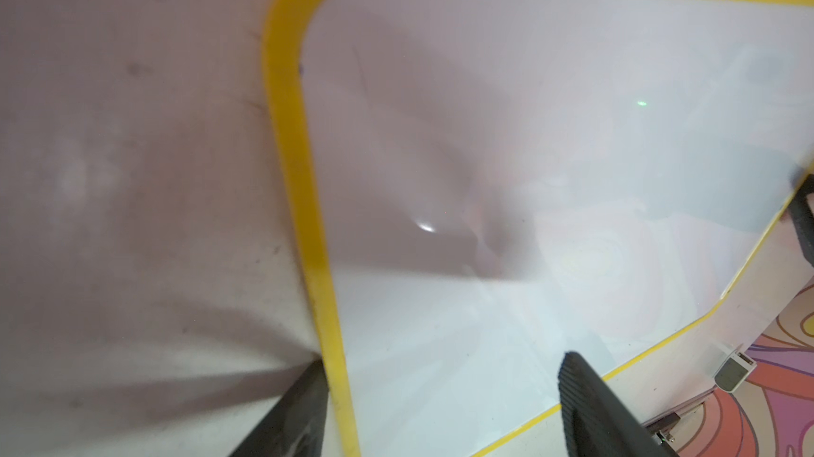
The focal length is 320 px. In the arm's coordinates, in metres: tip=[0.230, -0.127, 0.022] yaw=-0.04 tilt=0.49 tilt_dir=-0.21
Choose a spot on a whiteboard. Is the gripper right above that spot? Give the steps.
Whiteboard: at (565, 146)
Where the gripper would land: (414, 339)
Offset right in the image ≈ 0.042 m
Offset up in the image ≈ 0.061 m
Image right, in the arm's axes = (cos(yaw), sin(yaw)) = (cos(-0.04), sin(-0.04)) = (0.999, -0.040)
Image up, in the arm's axes = (-sin(yaw), cos(yaw)) = (0.040, 0.999)
Move = offset right × image right + offset up × image up = 0.042 × (0.999, -0.040) + 0.061 × (0.040, 0.999) = (0.044, 0.059) m
Target = tip + move = (0.230, -0.127) + (0.044, 0.059) = (0.274, -0.068) m
Distance to move = √(0.044² + 0.059²) = 0.074 m
Lined up (within 0.02 m)? 0.074 ≥ 0.02, so no
